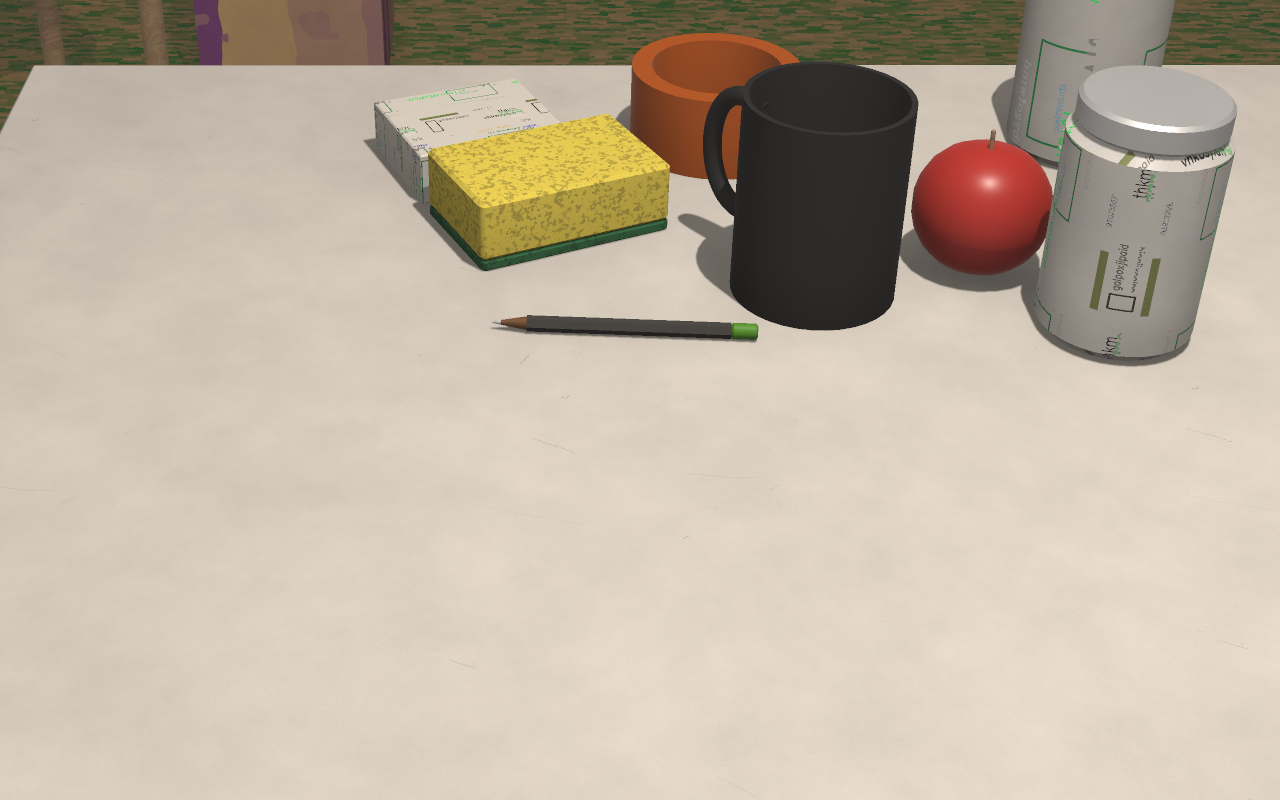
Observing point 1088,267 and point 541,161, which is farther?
point 541,161

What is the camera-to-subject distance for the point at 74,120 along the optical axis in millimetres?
1076

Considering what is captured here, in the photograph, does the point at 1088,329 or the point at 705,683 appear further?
the point at 1088,329

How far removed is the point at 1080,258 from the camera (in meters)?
0.867

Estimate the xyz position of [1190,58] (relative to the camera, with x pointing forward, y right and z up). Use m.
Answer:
(2.852, 0.865, 0.536)

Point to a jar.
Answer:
(1135, 211)

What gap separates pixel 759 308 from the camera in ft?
2.990

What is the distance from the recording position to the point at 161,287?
920 millimetres

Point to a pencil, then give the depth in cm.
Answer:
(633,327), 89.1 cm

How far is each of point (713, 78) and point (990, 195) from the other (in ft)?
0.806

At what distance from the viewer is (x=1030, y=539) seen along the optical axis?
77.0 centimetres

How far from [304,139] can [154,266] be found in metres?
0.162

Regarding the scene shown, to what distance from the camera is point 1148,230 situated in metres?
0.844

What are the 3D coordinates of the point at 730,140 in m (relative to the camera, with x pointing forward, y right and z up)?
(1.025, 0.051, 0.147)

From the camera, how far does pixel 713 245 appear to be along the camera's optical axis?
0.974 meters

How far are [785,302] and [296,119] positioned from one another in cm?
35.5

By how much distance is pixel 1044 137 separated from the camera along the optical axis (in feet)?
3.461

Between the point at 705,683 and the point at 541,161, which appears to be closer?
the point at 705,683

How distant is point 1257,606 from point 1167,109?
238 millimetres
